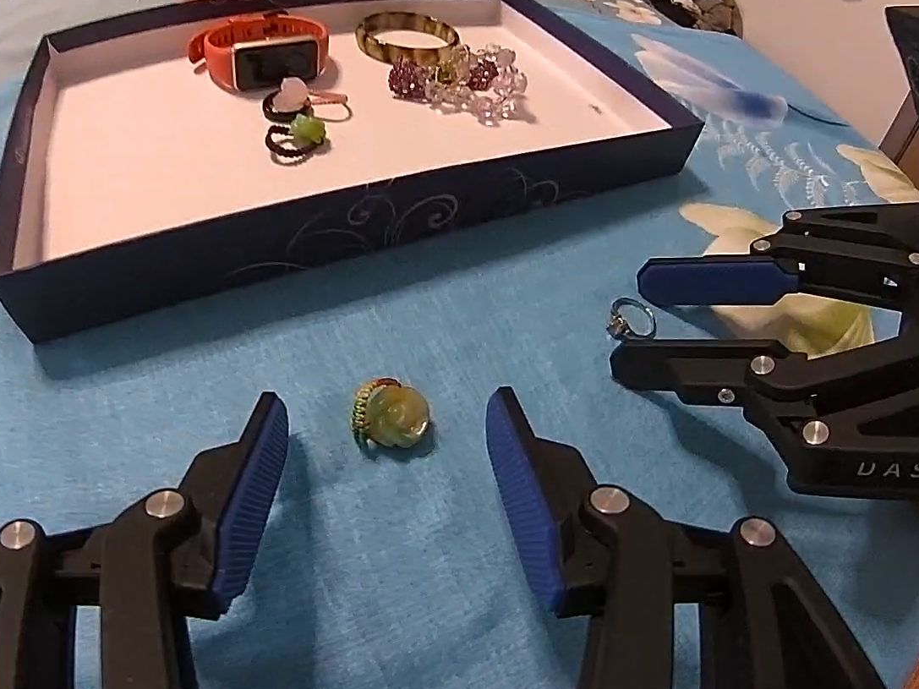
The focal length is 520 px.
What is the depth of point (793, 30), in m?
1.120
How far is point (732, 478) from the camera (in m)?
0.130
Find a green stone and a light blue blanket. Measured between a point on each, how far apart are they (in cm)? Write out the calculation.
Green stone: at (396, 410), depth ≈ 13.0 cm
Light blue blanket: at (386, 673), depth ≈ 9.2 cm
Offset across the image ≈ 5.6 cm
Depth offset = 13.0 - 9.2 = 3.8 cm
Total distance = √(offset across the image² + depth offset²) = √(5.6² + 3.8²) = 6.8 cm
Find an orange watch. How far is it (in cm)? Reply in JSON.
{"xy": [245, 51], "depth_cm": 22.2}
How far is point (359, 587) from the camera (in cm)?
10.6
